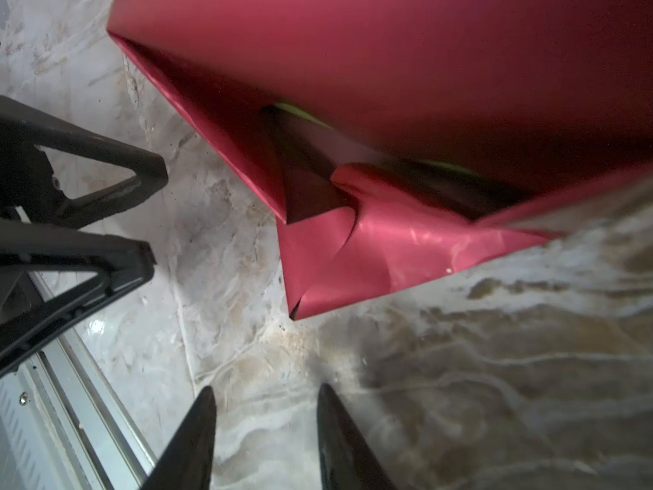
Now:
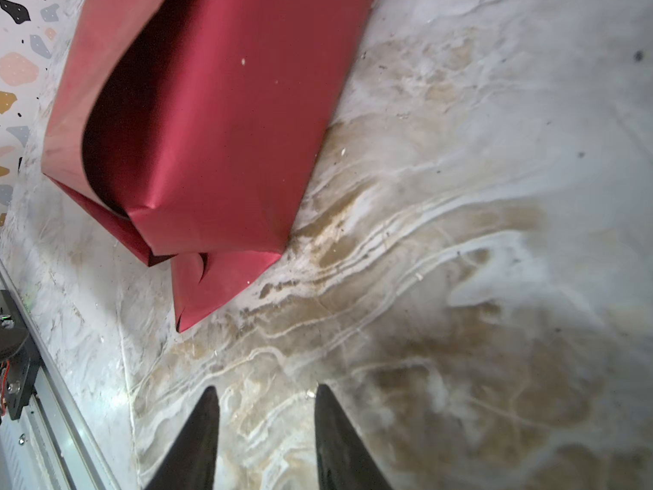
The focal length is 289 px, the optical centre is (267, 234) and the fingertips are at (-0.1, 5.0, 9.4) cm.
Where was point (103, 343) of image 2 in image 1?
[147, 305]
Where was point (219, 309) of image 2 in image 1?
[376, 300]
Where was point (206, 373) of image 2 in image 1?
[342, 385]
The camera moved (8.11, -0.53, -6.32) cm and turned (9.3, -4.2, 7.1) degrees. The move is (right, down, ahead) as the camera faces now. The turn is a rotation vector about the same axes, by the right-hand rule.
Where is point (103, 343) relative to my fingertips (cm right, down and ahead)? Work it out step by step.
Match in image 1: (147, 305)
Lens distortion: small
With the camera's turn undone = (147, 305) rotated by (-9.3, 4.2, -7.1) degrees = (178, 368)
Parallax in x = 178 − 103 = 75 px
Pixels from centre = 178 − 267 = -89 px
Depth = (focal length × move right − pixels from centre × move ahead) ÷ parallax = (289 × 8.11 − (-89) × (-6.32)) ÷ 75 = (2343.79 − 562.48) ÷ 75 = 1781.31 ÷ 75 = 23.8 cm
Right of the camera ≈ -13.6 cm
Down from the camera ≈ 8.4 cm
From the fingertips = (right, down, depth) − fingertips = (-13.6, 8.4, 23.8) − (-0.1, 5.0, 9.4) = (-13.5, 3.4, 14.4) cm
Between the fingers? no
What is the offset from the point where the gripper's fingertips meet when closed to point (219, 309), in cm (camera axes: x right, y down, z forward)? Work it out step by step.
Match in image 1: (376, 300)
Lens distortion: small
With the camera's turn undone = (376, 300) rotated by (-9.3, 4.2, -7.1) degrees = (418, 338)
Parallax in x = 418 − 219 = 199 px
Pixels from centre = 418 − 267 = 151 px
Depth = (focal length × move right − pixels from centre × move ahead) ÷ parallax = (289 × 8.11 − 151 × (-6.32)) ÷ 199 = (2343.79 − (-954.32)) ÷ 199 = 3298.11 ÷ 199 = 16.6 cm
Right of the camera ≈ -2.7 cm
Down from the camera ≈ 4.0 cm
From the fingertips = (right, down, depth) − fingertips = (-2.7, 4.0, 16.6) − (-0.1, 5.0, 9.4) = (-2.6, -1.0, 7.2) cm
Between the fingers? no
